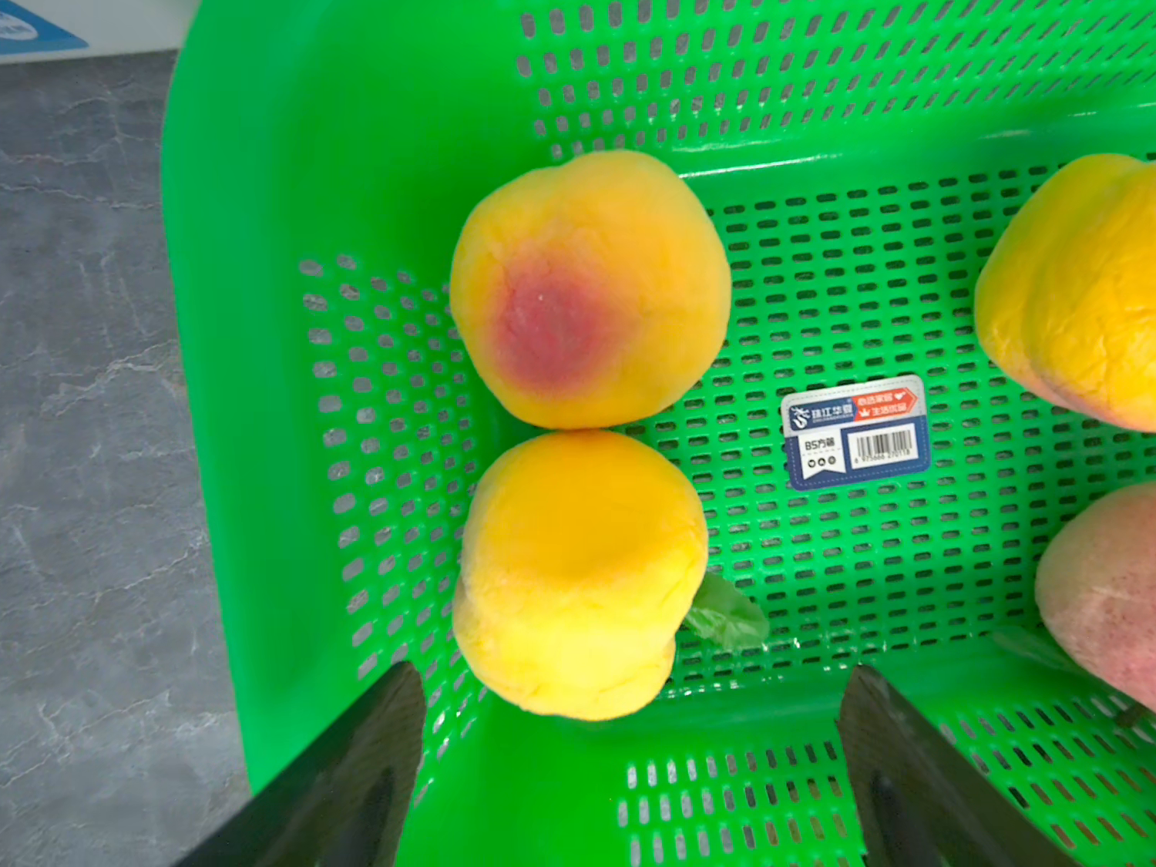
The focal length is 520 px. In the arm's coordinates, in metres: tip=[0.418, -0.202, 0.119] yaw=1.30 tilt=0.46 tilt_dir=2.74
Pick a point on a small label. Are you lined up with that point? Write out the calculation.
Small label: pixel (855, 429)
Going straight down, the gripper lands at: (614, 631)
Error right in the image ≈ 0.095 m
Error up in the image ≈ 0.038 m
Image right, in the arm's axes = (cos(yaw), sin(yaw)) = (cos(1.30), sin(1.30)) = (0.267, 0.964)
Image up, in the arm's axes = (-sin(yaw), cos(yaw)) = (-0.964, 0.267)
Move = error right × image right + error up × image up = 0.095 × (0.267, 0.964) + 0.038 × (-0.964, 0.267) = (-0.011, 0.102) m
New position = tip + move = (0.418, -0.202) + (-0.011, 0.102) = (0.407, -0.100) m
Distance to move = √((-0.011)² + 0.102²) = 0.103 m
Lined up (within 0.02 m)? 0.103 ≥ 0.02, so no
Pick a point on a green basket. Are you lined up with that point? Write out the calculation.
Green basket: pixel (870, 89)
Going straight down, the gripper lands at: (614, 631)
Error right in the image ≈ 0.085 m
Error up in the image ≈ 0.143 m
Image right, in the arm's axes = (cos(yaw), sin(yaw)) = (cos(1.30), sin(1.30)) = (0.267, 0.964)
Image up, in the arm's axes = (-sin(yaw), cos(yaw)) = (-0.964, 0.267)
Move = error right × image right + error up × image up = 0.085 × (0.267, 0.964) + 0.143 × (-0.964, 0.267) = (-0.115, 0.120) m
New position = tip + move = (0.418, -0.202) + (-0.115, 0.120) = (0.303, -0.082) m
Distance to move = √((-0.115)² + 0.120²) = 0.166 m
Lined up (within 0.02 m)? 0.166 ≥ 0.02, so no
